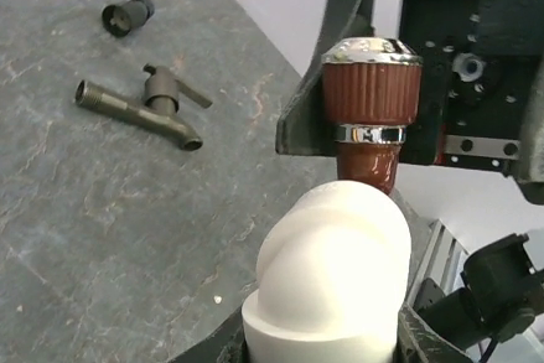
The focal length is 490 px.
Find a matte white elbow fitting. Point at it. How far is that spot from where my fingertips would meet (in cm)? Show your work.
Where the fingertips would meet: pixel (326, 306), depth ≈ 14.9 cm
Matte white elbow fitting: pixel (320, 312), depth ≈ 9.7 cm
Ahead = object depth − fingertip depth = 9.7 − 14.9 = -5.2 cm
Right of the fingertips ≈ -0.1 cm
Down from the fingertips ≈ -0.5 cm
Total distance = √(ahead² + right² + down²) = √((-5.2)² + (-0.1)² + (-0.5)²) = 5.2 cm
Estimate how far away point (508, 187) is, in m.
0.776
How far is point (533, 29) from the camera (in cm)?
20.5
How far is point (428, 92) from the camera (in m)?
0.229
